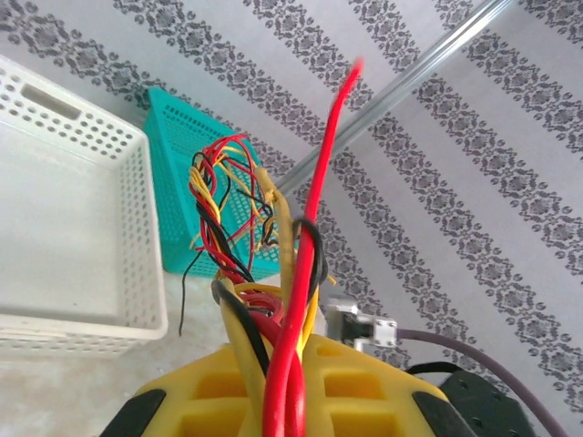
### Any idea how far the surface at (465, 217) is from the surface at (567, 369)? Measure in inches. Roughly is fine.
roughly 12 in

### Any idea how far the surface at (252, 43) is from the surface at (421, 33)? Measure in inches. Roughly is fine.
roughly 15 in

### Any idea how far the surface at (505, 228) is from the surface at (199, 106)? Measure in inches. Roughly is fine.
roughly 26 in

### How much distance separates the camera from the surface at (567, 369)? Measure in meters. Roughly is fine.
roughly 0.59 m

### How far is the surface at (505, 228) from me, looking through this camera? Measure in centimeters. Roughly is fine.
roughly 69 cm

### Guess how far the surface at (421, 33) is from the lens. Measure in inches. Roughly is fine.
roughly 31 in

